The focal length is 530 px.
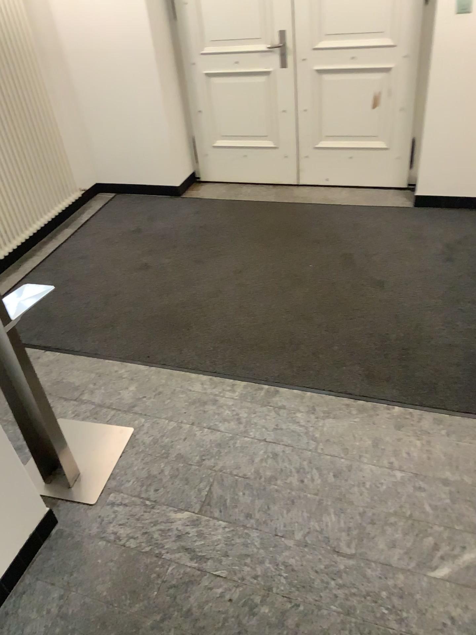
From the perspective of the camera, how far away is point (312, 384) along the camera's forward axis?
2545mm

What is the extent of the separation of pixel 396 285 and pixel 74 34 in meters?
2.98

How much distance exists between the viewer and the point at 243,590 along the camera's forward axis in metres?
1.79

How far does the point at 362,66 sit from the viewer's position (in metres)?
3.69

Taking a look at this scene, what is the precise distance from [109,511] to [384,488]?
109 cm

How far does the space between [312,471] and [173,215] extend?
258 centimetres

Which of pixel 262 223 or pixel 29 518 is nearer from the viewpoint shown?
pixel 29 518

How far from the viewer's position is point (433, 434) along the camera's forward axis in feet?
7.29

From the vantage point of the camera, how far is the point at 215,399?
99.9 inches

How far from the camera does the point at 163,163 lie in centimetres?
438

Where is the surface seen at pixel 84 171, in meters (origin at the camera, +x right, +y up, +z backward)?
(-1.30, 1.18, -4.47)

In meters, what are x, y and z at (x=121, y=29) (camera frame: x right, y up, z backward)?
(-0.83, 2.03, -3.80)

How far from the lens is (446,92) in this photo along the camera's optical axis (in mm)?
3346

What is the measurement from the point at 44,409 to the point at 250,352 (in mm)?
1083

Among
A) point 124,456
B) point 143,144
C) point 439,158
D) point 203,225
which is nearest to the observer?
point 124,456

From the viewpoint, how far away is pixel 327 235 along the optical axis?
145 inches

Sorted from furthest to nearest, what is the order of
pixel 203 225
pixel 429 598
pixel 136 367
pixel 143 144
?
pixel 143 144, pixel 203 225, pixel 136 367, pixel 429 598

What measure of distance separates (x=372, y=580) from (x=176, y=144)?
357 cm

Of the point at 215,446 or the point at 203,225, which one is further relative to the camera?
the point at 203,225

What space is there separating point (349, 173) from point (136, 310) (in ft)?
6.90

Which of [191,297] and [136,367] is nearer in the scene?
[136,367]

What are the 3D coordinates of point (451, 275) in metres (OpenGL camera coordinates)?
(1.28, 0.21, -3.13)

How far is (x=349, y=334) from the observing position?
2.80 metres
